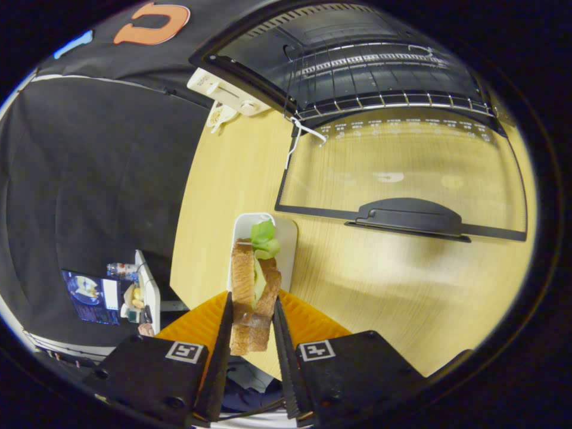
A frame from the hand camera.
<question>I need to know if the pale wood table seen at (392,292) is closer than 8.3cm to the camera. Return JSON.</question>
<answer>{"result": false}</answer>
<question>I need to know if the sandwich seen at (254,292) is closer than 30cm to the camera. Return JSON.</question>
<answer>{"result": true}</answer>
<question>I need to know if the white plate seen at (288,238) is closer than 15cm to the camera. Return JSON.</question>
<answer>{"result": false}</answer>
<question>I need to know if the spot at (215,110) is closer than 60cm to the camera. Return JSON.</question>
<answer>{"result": true}</answer>
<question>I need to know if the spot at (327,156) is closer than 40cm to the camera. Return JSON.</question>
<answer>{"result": true}</answer>
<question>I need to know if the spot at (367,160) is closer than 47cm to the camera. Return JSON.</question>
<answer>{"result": true}</answer>
